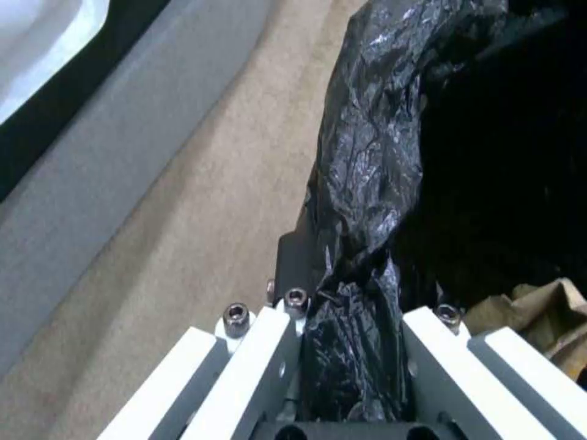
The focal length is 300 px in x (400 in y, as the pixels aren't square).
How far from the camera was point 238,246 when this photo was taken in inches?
19.45

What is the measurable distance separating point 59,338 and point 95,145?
0.22m

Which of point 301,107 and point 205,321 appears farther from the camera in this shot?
point 301,107

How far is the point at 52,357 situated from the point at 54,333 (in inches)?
0.98

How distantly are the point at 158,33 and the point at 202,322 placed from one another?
12.14 inches

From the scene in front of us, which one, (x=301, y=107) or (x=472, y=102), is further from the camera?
(x=301, y=107)

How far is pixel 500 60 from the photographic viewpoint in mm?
140

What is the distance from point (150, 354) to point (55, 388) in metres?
0.12

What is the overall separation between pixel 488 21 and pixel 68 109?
0.38 metres

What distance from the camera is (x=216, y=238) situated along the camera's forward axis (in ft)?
1.63

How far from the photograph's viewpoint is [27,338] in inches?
15.94

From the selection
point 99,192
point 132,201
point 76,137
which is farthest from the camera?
point 132,201

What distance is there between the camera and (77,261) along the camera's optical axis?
0.43 meters

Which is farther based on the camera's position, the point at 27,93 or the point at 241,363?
the point at 27,93

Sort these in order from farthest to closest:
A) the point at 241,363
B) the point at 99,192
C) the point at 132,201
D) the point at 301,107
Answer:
the point at 301,107
the point at 132,201
the point at 99,192
the point at 241,363

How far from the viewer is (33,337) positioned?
418 millimetres

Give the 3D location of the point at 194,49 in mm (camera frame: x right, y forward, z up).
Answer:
(-161, 476, 209)

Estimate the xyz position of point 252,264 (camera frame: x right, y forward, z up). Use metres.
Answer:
(-0.068, 0.484, -0.049)

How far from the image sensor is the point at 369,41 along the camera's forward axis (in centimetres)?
11.5

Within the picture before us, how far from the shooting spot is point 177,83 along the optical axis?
18.42 inches

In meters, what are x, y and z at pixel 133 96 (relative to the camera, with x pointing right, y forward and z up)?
(-0.215, 0.397, 0.128)

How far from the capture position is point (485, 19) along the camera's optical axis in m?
0.13

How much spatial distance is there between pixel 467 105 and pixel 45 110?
1.164ft
